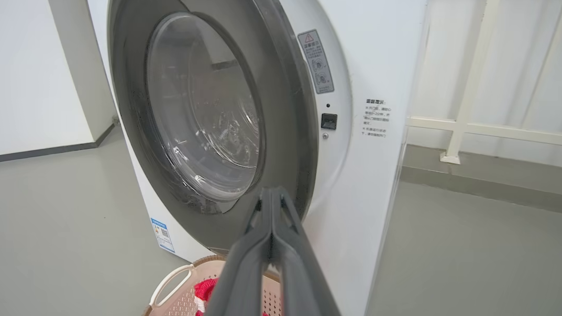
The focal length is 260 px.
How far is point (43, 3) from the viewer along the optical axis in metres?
1.38

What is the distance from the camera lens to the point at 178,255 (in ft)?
2.41

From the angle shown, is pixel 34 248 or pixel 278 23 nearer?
pixel 278 23

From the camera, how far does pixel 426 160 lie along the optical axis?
1.21m

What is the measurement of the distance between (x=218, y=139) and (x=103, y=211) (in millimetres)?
827

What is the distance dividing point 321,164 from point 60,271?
2.885 ft

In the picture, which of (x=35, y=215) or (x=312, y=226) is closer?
(x=312, y=226)

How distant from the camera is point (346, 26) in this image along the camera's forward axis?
1.040 feet

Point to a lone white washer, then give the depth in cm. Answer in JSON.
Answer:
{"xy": [383, 27], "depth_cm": 30.2}

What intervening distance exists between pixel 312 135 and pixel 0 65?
2.18 m

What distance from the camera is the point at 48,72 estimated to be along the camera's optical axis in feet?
4.93

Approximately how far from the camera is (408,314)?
0.61 metres

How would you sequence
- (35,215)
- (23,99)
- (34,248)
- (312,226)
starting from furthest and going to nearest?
(23,99), (35,215), (34,248), (312,226)

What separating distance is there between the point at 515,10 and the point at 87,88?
2.33m

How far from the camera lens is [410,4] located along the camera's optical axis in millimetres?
283

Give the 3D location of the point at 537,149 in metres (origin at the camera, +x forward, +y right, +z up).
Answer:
(1.169, 1.126, 0.037)

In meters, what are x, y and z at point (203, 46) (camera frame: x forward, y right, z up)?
(0.426, -0.129, 0.184)

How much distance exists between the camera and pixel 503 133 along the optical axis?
1.09 metres
